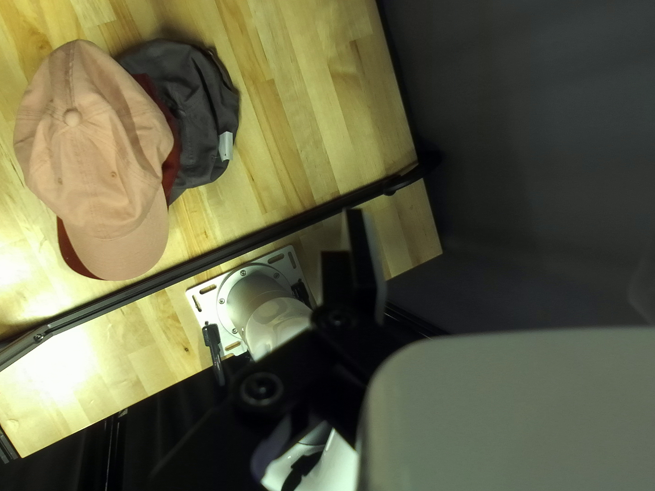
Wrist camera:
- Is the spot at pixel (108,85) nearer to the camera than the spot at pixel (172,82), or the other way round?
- The closer one is the spot at pixel (108,85).
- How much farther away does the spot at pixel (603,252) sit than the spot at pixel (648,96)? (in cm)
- The gap is 12 centimetres.
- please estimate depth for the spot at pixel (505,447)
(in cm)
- The spot at pixel (505,447) sits about 6 centimetres away.
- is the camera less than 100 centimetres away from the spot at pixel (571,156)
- Yes.
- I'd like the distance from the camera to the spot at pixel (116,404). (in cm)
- Somewhere near 70 centimetres.
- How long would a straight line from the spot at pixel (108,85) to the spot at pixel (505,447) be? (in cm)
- Best guess: 56 centimetres.
